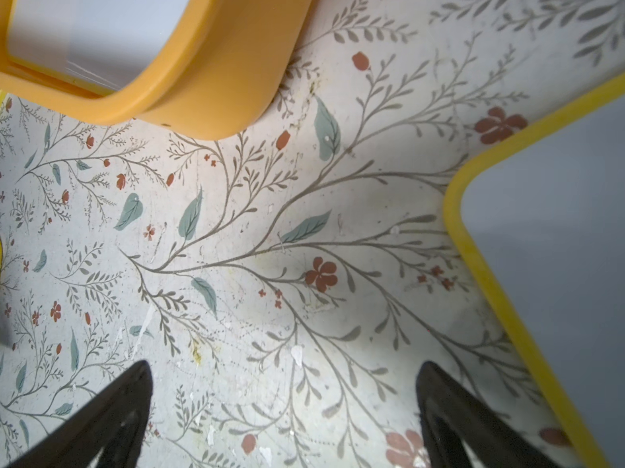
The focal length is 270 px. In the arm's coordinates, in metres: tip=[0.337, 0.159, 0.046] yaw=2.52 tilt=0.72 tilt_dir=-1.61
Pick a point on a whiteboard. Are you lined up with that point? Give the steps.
Whiteboard: at (571, 213)
Going straight down, the gripper lands at: (322, 347)
Error right in the image ≈ 0.092 m
Error up in the image ≈ 0.054 m
Image right, in the arm's axes = (cos(yaw), sin(yaw)) = (cos(2.52), sin(2.52)) = (-0.813, 0.582)
Image up, in the arm's axes = (-sin(yaw), cos(yaw)) = (-0.582, -0.813)
Move = error right · image right + error up · image up = 0.092 · (-0.813, 0.582) + 0.054 · (-0.582, -0.813) = (-0.106, 0.010) m
Goal = tip + move = (0.337, 0.159) + (-0.106, 0.010) = (0.231, 0.169) m
Distance to move = √((-0.106)² + 0.010²) = 0.106 m
Lined up (within 0.02 m)? 0.106 ≥ 0.02, so no
